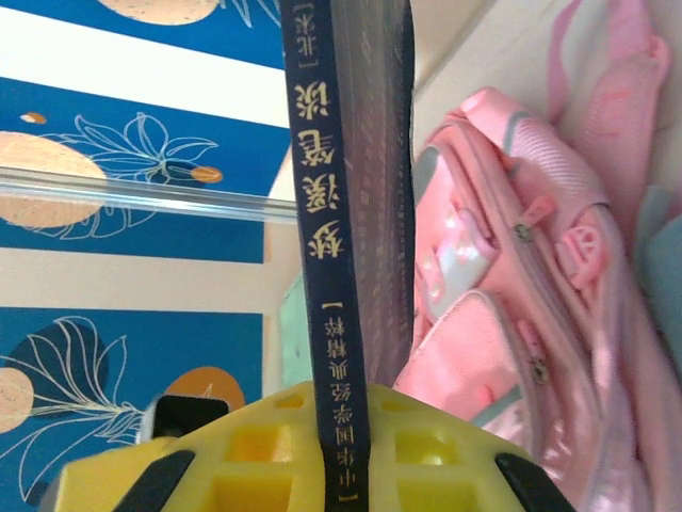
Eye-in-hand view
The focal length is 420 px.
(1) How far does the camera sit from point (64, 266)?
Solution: Around 770 millimetres.
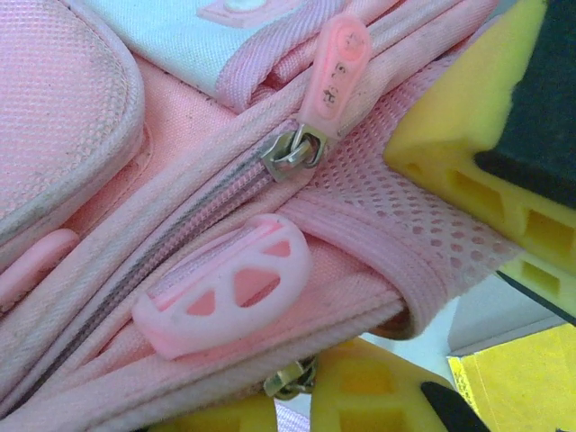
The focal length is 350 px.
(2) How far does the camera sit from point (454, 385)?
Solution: Around 185 millimetres.
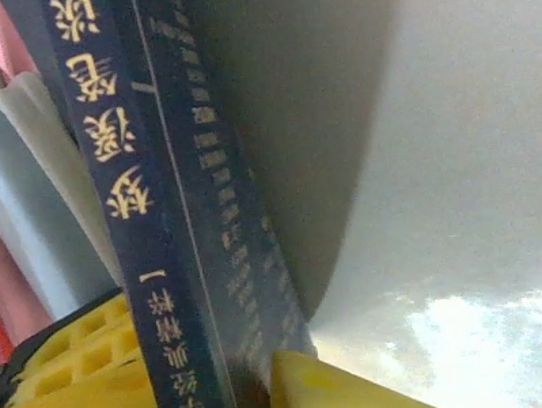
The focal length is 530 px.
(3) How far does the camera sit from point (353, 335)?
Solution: Around 138 millimetres.
